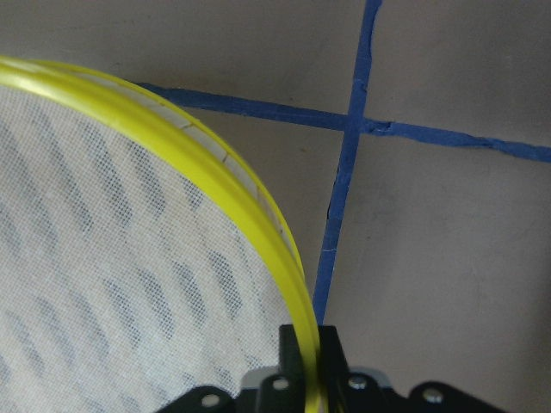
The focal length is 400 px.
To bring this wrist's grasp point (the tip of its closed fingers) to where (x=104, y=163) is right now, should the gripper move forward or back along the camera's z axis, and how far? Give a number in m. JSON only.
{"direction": "back", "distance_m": 0.020}

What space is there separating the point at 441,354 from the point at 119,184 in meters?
0.256

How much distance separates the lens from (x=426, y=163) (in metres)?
0.258

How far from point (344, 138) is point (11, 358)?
0.207 meters

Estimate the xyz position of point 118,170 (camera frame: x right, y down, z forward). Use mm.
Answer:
(-56, -13, 141)

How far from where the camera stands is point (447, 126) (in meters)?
0.253

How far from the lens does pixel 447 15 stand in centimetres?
23.8

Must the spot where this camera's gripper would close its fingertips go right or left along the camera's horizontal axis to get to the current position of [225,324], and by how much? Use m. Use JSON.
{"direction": "left", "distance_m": 0.032}

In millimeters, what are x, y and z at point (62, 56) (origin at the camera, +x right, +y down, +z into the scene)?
(-124, -87, 230)

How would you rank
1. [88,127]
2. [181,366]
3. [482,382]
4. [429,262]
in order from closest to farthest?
[88,127] → [181,366] → [429,262] → [482,382]

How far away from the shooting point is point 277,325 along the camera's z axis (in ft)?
0.513

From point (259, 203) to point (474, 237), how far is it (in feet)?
0.659

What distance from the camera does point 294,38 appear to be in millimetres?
236

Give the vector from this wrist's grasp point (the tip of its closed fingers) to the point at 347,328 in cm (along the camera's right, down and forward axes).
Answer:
(3.7, 2.8, 12.0)

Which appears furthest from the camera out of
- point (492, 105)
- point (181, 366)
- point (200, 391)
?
point (492, 105)

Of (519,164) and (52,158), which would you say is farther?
(519,164)

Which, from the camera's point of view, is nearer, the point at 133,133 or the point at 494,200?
the point at 133,133

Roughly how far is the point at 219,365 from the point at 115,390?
0.050 metres

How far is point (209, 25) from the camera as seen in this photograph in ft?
0.760

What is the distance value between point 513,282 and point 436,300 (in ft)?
0.183

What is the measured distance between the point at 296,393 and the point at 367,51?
7.90 inches

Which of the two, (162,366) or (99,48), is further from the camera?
(99,48)

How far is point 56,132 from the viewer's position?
0.444 ft

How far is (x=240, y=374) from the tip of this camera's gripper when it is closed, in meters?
0.031

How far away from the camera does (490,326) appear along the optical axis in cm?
28.7

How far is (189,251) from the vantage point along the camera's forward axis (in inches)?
5.99

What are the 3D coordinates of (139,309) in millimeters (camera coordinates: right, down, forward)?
(-55, 42, 162)
